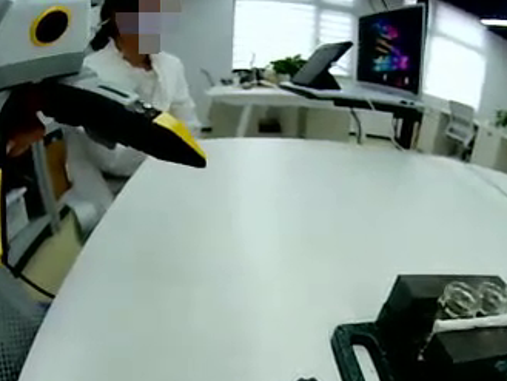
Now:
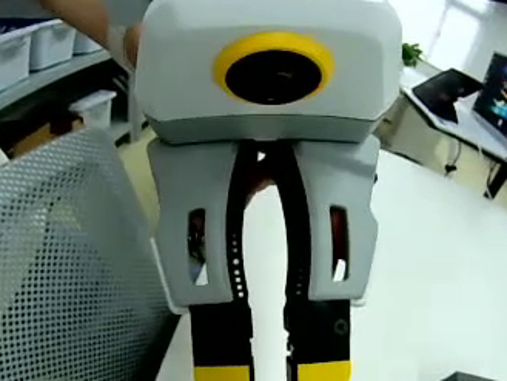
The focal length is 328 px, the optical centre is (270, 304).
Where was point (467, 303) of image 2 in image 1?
[399, 230]
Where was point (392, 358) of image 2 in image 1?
[311, 309]
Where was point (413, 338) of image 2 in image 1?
[336, 278]
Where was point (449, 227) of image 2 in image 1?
[356, 175]
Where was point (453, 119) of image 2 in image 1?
[335, 88]
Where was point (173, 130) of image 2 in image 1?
moved
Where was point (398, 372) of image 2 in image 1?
[324, 320]
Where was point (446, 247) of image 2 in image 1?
[356, 191]
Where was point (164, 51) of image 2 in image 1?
moved
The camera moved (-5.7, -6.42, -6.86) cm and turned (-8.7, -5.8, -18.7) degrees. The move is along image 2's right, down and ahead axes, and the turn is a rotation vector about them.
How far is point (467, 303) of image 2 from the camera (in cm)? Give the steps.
Same point in image 1: (399, 230)
Lens distortion: too large to triangulate
Depth by eye ≈ 33.9 cm
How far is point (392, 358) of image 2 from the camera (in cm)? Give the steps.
Same point in image 1: (311, 309)
Lens distortion: too large to triangulate
Depth by eye ≈ 26.8 cm
